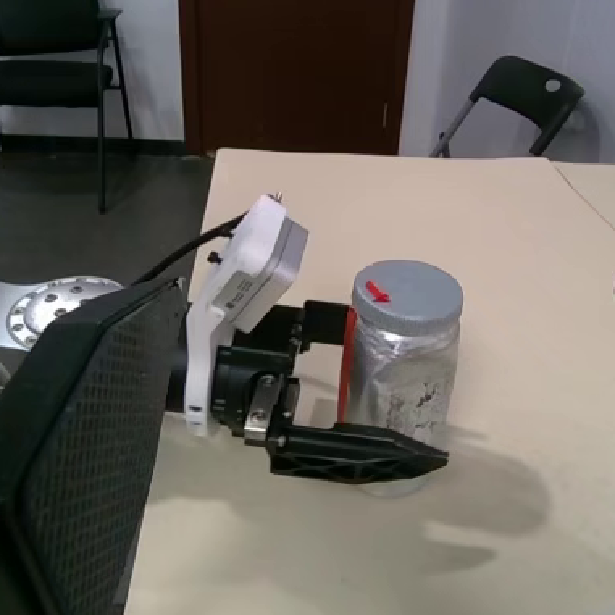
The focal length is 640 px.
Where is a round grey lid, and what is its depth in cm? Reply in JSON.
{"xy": [410, 297], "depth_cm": 28.1}
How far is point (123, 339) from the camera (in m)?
0.078
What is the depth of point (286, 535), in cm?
29.2
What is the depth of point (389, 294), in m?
0.281
